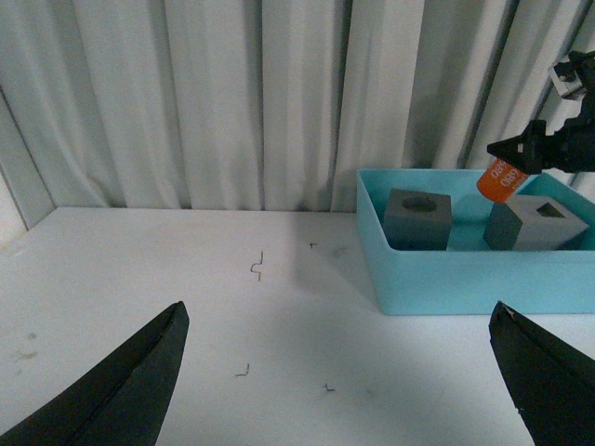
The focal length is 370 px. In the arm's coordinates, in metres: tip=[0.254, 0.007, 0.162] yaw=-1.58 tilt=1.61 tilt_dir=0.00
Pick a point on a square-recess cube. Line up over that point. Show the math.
Square-recess cube: at (418, 217)
Going straight down, the gripper lands: below the image
Gap right in the image ≈ 0.160 m
Gap up in the image ≈ 0.367 m
Image right, in the arm's axes = (cos(yaw), sin(yaw)) = (cos(-1.58), sin(-1.58)) = (-0.009, -1.000)
Image up, in the arm's axes = (-sin(yaw), cos(yaw)) = (1.000, -0.009)
Move = gap right * image right + gap up * image up = 0.160 * (-0.009, -1.000) + 0.367 * (1.000, -0.009) = (0.366, -0.163) m
Goal = tip + move = (0.254, 0.007) + (0.366, -0.163) = (0.620, -0.156) m
Distance to move = sqrt(0.366^2 + (-0.163)^2) = 0.401 m
Already lined up (within 0.02 m)? 0.401 >= 0.02, so no
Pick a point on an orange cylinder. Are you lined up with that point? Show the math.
Orange cylinder: at (503, 178)
Going straight down, the gripper lands: below the image
Gap right in the image ≈ 0.224 m
Gap up in the image ≈ 0.312 m
Image right, in the arm's axes = (cos(yaw), sin(yaw)) = (cos(-1.58), sin(-1.58)) = (-0.009, -1.000)
Image up, in the arm's axes = (-sin(yaw), cos(yaw)) = (1.000, -0.009)
Move = gap right * image right + gap up * image up = 0.224 * (-0.009, -1.000) + 0.312 * (1.000, -0.009) = (0.310, -0.227) m
Goal = tip + move = (0.254, 0.007) + (0.310, -0.227) = (0.564, -0.220) m
Distance to move = sqrt(0.310^2 + (-0.227)^2) = 0.384 m
Lined up (within 0.02 m)? 0.384 >= 0.02, so no
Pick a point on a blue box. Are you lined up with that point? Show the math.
Blue box: at (403, 281)
Going straight down, the gripper lands: below the image
Gap right in the image ≈ 0.119 m
Gap up in the image ≈ 0.266 m
Image right, in the arm's axes = (cos(yaw), sin(yaw)) = (cos(-1.58), sin(-1.58)) = (-0.009, -1.000)
Image up, in the arm's axes = (-sin(yaw), cos(yaw)) = (1.000, -0.009)
Move = gap right * image right + gap up * image up = 0.119 * (-0.009, -1.000) + 0.266 * (1.000, -0.009) = (0.265, -0.121) m
Goal = tip + move = (0.254, 0.007) + (0.265, -0.121) = (0.519, -0.114) m
Distance to move = sqrt(0.265^2 + (-0.121)^2) = 0.291 m
Lined up (within 0.02 m)? 0.291 >= 0.02, so no
